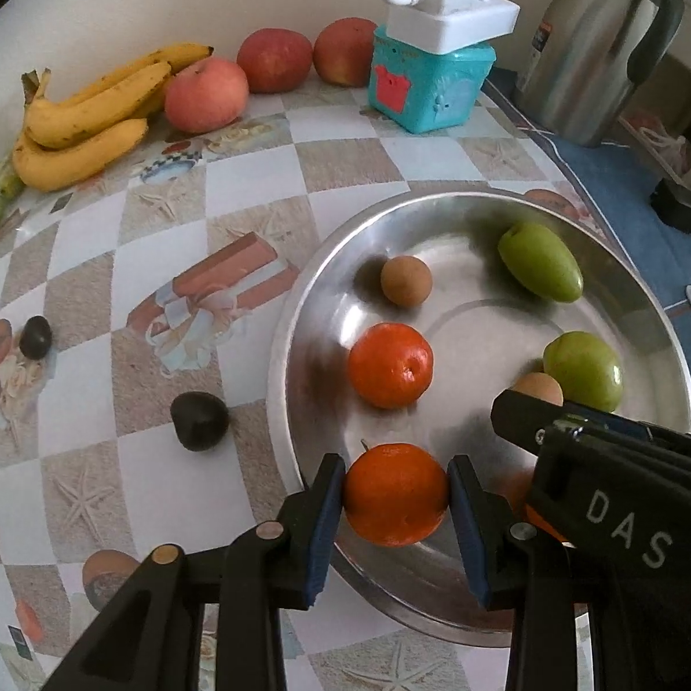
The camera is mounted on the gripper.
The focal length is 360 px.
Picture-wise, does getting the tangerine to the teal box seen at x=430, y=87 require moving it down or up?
up
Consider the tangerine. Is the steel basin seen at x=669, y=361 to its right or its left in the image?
right
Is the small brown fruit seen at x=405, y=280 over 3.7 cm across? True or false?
false
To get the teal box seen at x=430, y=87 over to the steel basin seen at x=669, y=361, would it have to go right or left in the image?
right
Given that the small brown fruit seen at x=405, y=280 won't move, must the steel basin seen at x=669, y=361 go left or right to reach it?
left
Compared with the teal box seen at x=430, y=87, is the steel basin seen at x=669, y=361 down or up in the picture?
down
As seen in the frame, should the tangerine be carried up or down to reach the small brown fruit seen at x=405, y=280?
up
